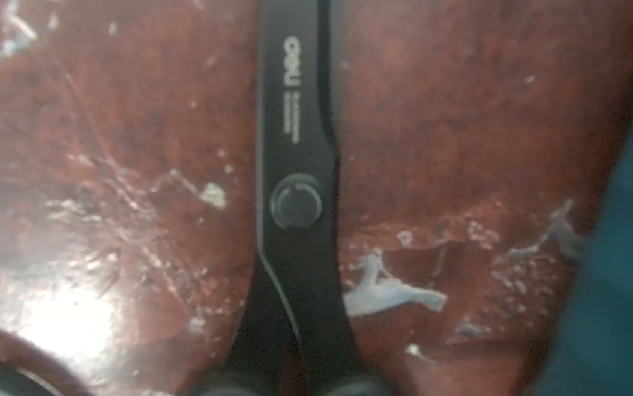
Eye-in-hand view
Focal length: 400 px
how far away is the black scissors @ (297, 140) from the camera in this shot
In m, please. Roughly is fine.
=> Depth: 0.07 meters.
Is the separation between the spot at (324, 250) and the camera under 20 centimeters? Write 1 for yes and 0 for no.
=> 1
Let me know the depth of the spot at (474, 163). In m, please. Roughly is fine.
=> Estimated at 0.08 meters.
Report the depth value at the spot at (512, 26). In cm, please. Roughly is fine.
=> It's 8 centimeters away.
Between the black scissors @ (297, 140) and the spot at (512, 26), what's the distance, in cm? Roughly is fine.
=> Around 4 centimeters, point to point.
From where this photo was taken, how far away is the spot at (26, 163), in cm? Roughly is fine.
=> 7 centimeters.
